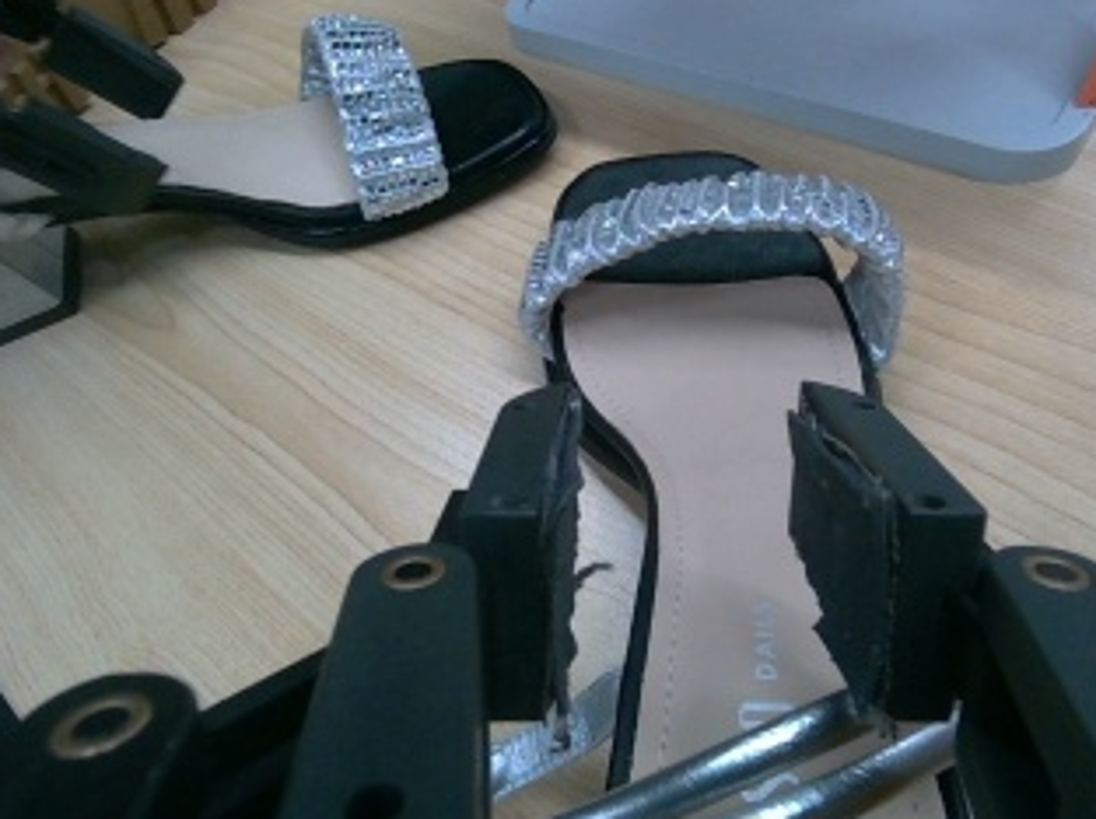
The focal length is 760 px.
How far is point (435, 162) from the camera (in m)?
0.255
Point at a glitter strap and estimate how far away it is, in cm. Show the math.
Pixel: (358, 61)
Edges: (344, 124), (422, 85)
Apparent span = sqrt((422 - 344)^2 + (124 - 85)^2) = 87 px
Physical span: about 3.0 cm
Depth = focal length * physical span / apparent span = 760 * 3.0 / 87 = 26.2 cm
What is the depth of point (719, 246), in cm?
21.6
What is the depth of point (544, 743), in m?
0.154
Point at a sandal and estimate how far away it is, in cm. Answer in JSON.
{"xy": [709, 316], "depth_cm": 20.7}
